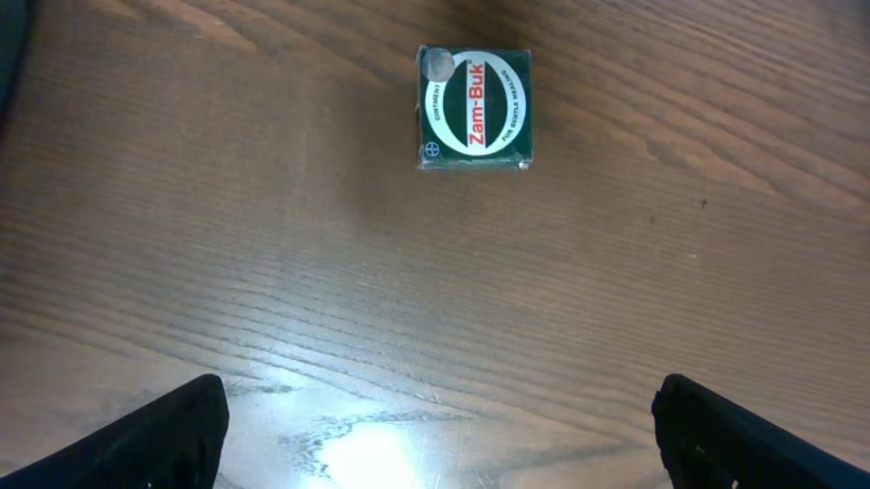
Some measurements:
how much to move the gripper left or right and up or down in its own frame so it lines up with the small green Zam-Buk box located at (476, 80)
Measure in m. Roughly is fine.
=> Go 0.02 m to the right and 0.05 m up.
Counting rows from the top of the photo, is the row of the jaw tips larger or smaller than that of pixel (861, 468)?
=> The row number is smaller for the jaw tips.
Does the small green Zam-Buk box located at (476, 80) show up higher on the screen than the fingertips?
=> Yes.
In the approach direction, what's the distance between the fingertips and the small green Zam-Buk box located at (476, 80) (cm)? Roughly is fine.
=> 18 cm from the fingertips.
